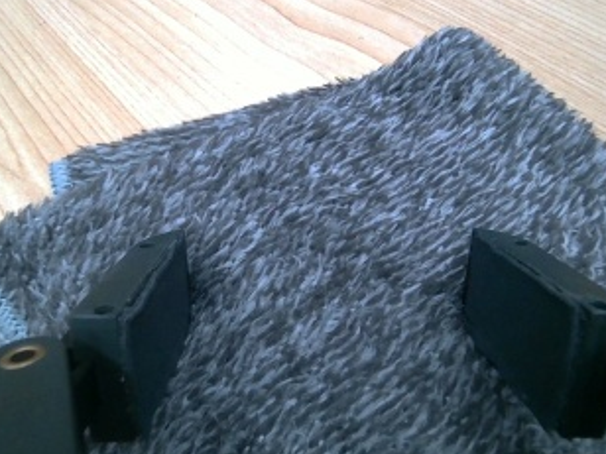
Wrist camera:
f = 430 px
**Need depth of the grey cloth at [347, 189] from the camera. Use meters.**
~0.109 m

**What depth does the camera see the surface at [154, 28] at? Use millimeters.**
~157 mm

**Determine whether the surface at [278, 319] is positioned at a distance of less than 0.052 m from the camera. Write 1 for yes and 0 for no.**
0

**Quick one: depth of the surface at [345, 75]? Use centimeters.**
~14.8 cm

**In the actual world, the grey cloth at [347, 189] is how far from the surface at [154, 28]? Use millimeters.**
~105 mm

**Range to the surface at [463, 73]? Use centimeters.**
~13.2 cm

